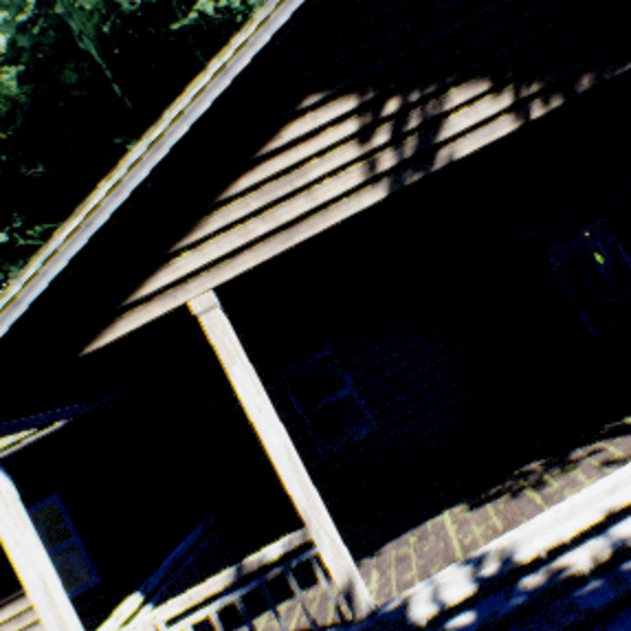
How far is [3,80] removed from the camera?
20.2 meters

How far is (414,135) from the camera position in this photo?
678 cm

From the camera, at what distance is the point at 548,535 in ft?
21.1

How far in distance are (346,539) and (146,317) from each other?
502 centimetres

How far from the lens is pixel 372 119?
6.83 metres

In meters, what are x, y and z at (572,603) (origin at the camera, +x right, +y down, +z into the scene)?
(2.20, 2.42, 5.89)

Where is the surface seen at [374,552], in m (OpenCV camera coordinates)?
(0.80, 2.91, 8.94)

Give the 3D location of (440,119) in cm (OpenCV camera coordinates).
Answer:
(127, -195, 676)

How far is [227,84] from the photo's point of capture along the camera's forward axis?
646 centimetres

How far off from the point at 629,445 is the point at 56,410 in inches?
286

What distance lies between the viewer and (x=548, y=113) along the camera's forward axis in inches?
262

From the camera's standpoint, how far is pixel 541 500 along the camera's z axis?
734 centimetres

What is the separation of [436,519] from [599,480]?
102 inches

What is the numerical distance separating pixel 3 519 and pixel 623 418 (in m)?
6.77

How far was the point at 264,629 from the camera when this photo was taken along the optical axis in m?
8.53

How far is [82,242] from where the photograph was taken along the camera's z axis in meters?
6.57
